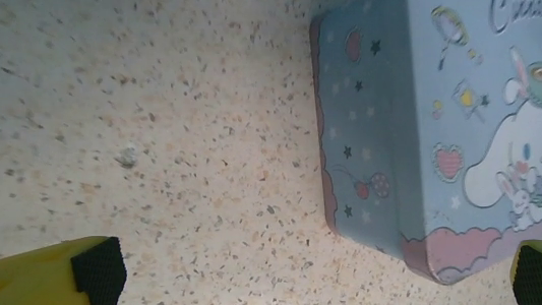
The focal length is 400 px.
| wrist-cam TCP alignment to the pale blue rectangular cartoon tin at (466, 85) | Right 0.063 m and up 0.008 m. |
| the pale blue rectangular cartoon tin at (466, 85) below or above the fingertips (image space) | Above. |
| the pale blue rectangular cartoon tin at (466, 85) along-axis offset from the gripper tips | 0.086 m. |
